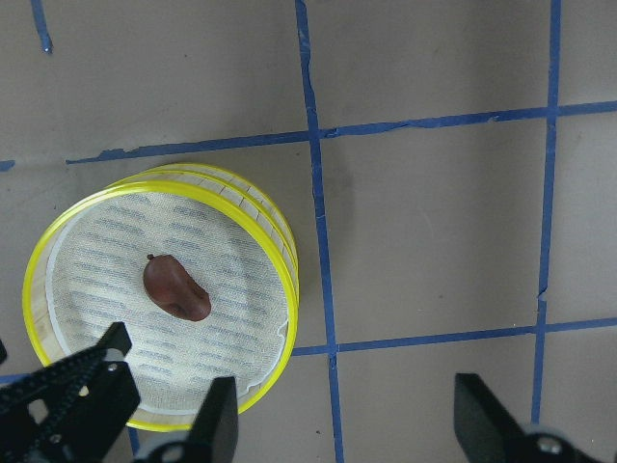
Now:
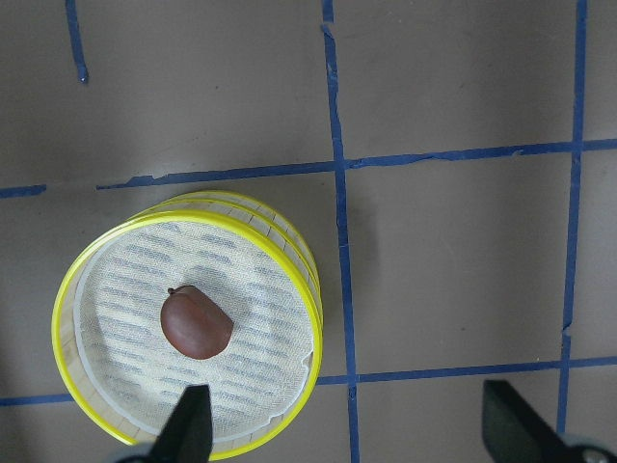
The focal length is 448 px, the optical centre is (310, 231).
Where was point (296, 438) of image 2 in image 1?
[278, 408]
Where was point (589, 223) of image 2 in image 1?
[564, 189]
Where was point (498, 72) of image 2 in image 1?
[473, 37]
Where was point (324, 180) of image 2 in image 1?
[299, 150]
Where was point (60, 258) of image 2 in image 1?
[33, 235]
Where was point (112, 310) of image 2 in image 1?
[85, 285]
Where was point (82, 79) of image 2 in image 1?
[46, 50]
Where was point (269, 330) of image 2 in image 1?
[245, 301]
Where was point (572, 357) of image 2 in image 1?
[547, 322]
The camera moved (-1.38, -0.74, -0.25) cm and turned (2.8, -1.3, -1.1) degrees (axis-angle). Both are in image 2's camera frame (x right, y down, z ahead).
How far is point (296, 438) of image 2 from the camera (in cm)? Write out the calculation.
Same point in image 1: (278, 408)
Lens distortion: small
Corrected for the turn = (278, 408) rotated by (-2.8, 1.3, 1.1) degrees = (284, 433)
Disparity in x = 284 - 296 = -12 px
Pixels from centre = 284 - 310 = -26 px
Depth = (focal length * move right - pixels from centre * move ahead) / disparity = (448 * (-1.38) - (-26) * (-0.25)) / (-12) = (-618.24 - 6.5) / (-12) = -624.74 / (-12) = 52.1 cm
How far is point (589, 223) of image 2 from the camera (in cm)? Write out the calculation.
Same point in image 1: (564, 189)
Lens distortion: small
Corrected for the turn = (564, 189) rotated by (-2.8, 1.3, 1.1) degrees = (577, 216)
Disparity in x = 577 - 589 = -12 px
Pixels from centre = 577 - 310 = 267 px
Depth = (focal length * move right - pixels from centre * move ahead) / disparity = (448 * (-1.38) - 267 * (-0.25)) / (-12) = (-618.24 - (-66.75)) / (-12) = -551.49 / (-12) = 46.0 cm
